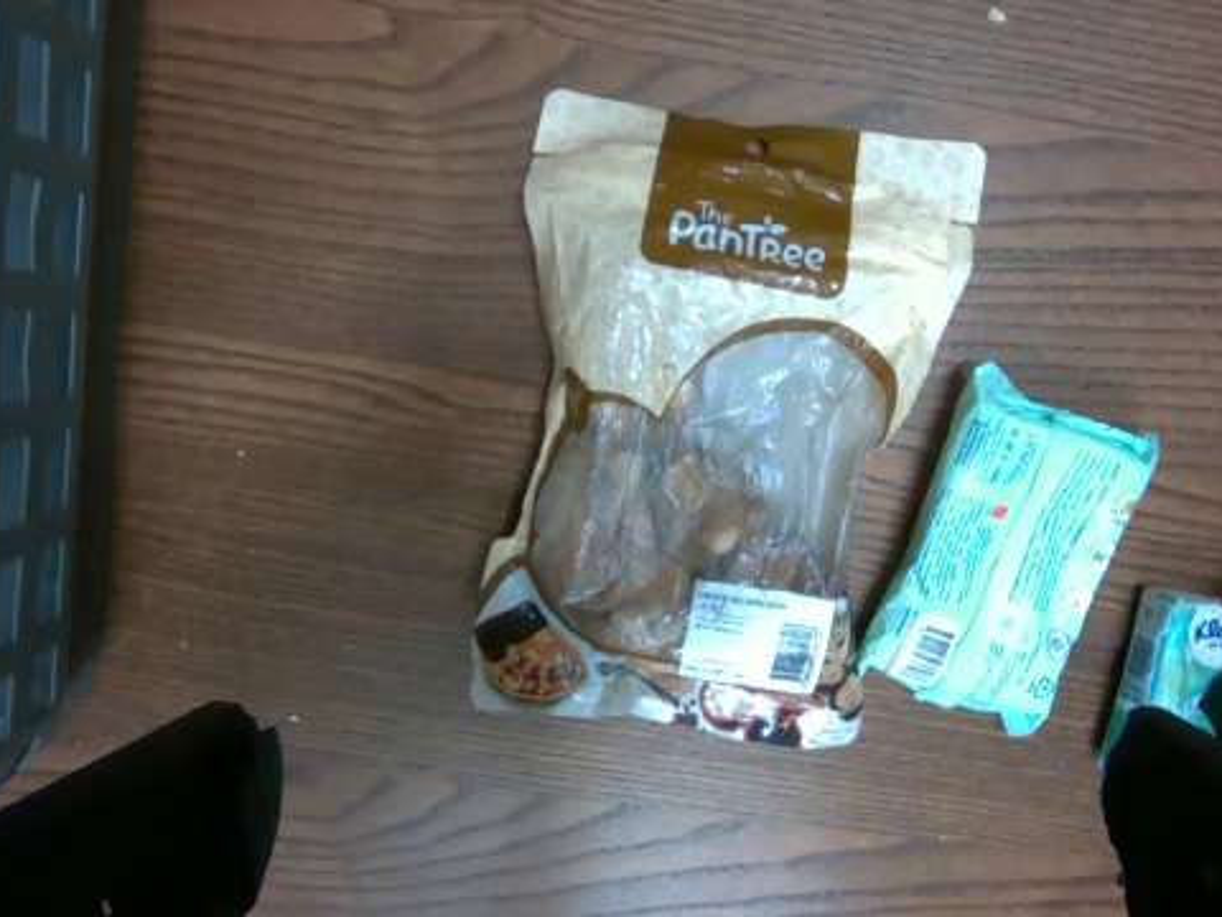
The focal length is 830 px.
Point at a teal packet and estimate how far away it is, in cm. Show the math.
Position in the image: (1045, 472)
Opposite edges: (941, 703), (1066, 413)
Size in the image = sqrt((1066 - 941)^2 + (703 - 413)^2) = 316 px
True size: about 11.6 cm
Distance from the camera = focal length * true size / size in the image = 830 * 11.6 / 316 = 30.5 cm
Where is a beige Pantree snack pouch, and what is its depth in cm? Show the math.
Position in the image: (754, 250)
Opposite edges: (684, 722), (761, 128)
Size in the image = sqrt((761 - 684)^2 + (722 - 128)^2) = 599 px
True size: about 21.6 cm
Distance from the camera = focal length * true size / size in the image = 830 * 21.6 / 599 = 29.9 cm
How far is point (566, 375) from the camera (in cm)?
28.3
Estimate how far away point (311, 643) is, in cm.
32.2
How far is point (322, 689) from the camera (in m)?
0.32
